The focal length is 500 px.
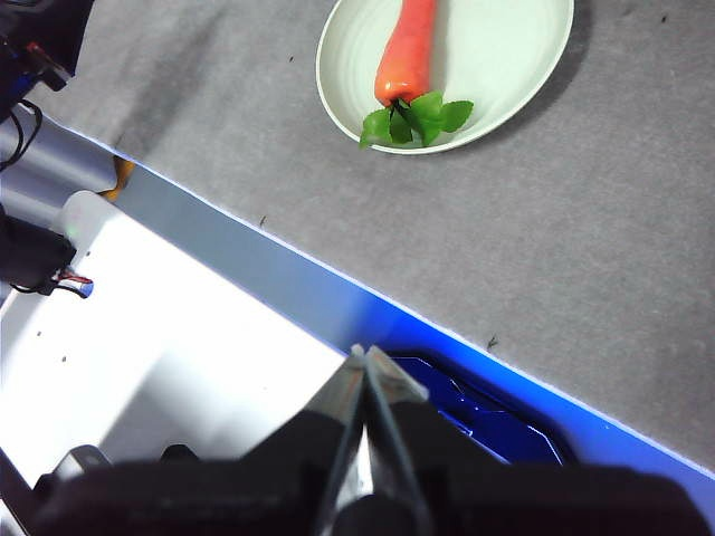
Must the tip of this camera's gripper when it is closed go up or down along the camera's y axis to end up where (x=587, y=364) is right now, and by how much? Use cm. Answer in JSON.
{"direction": "down", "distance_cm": 3.3}

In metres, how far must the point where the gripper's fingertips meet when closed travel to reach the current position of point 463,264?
0.228

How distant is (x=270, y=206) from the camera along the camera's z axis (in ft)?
1.402

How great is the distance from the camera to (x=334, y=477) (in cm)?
8.1

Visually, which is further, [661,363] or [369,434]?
[661,363]

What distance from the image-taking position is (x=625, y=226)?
1.031 feet

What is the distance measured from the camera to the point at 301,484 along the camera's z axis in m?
0.056

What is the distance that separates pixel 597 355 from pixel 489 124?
0.163 meters

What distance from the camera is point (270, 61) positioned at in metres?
0.472

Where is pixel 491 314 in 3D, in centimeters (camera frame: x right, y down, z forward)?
(8.2, 3.2, 33.3)

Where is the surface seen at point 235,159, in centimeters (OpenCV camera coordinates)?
(-11.9, -9.7, 45.7)

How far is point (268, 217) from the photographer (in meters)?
0.425

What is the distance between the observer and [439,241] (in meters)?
0.361

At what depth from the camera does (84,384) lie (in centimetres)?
44.5

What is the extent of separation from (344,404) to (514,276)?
0.257 m

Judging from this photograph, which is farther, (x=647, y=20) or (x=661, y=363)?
(x=647, y=20)

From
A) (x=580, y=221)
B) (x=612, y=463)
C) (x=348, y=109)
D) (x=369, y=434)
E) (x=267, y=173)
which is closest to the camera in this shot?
(x=369, y=434)

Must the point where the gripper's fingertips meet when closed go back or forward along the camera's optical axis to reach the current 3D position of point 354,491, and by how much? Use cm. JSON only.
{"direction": "forward", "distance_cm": 7.9}

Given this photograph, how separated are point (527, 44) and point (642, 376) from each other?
0.789 ft

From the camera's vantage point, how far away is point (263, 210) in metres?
0.429

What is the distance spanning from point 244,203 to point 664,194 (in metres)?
0.316

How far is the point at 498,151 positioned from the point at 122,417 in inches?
14.41

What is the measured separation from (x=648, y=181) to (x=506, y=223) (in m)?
0.088

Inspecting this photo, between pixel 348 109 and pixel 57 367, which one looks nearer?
pixel 348 109

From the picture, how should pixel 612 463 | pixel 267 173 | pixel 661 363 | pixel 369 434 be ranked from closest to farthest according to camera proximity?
1. pixel 369 434
2. pixel 661 363
3. pixel 267 173
4. pixel 612 463

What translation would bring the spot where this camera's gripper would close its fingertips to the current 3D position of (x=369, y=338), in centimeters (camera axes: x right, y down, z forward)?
(0.6, 13.2, 95.7)

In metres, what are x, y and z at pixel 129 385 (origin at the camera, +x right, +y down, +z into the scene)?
(-0.199, 0.100, 0.424)
